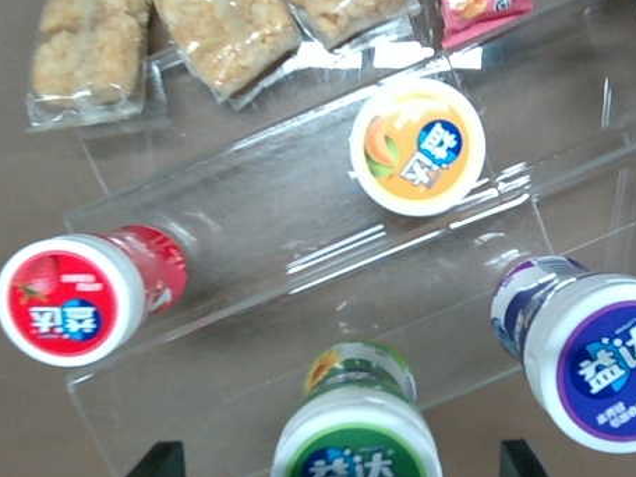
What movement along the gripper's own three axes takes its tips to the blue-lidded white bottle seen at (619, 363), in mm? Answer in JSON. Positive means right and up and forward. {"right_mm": 83, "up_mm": 21, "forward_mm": 12}
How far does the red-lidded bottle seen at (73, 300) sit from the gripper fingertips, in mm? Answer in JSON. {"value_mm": 139}
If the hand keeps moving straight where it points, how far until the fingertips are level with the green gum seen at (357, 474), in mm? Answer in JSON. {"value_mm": 10}
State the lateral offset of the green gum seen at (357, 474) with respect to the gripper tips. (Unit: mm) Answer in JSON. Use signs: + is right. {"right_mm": 2}
